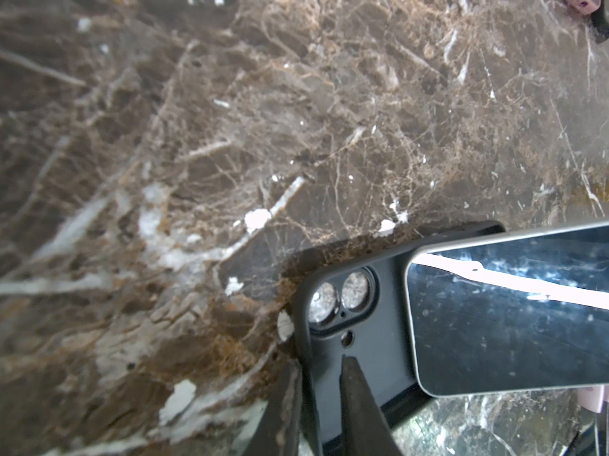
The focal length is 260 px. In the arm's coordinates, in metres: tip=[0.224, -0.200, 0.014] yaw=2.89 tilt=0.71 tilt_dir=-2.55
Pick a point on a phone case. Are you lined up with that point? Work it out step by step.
Phone case: pixel (357, 327)
Going straight down, the gripper lands at: (311, 369)
Error right in the picture ≈ 0.023 m
Error up in the picture ≈ 0.012 m
Picture right, in the arm's axes = (cos(yaw), sin(yaw)) = (cos(2.89), sin(2.89)) = (-0.969, 0.249)
Picture up, in the arm's axes = (-sin(yaw), cos(yaw)) = (-0.249, -0.969)
Move = error right × picture right + error up × picture up = 0.023 × (-0.969, 0.249) + 0.012 × (-0.249, -0.969) = (-0.025, -0.006) m
New position = tip + move = (0.224, -0.200) + (-0.025, -0.006) = (0.199, -0.206) m
Length of the move = √((-0.025)² + (-0.006)²) = 0.026 m
Lined up (within 0.02 m)? 0.026 ≥ 0.02, so no
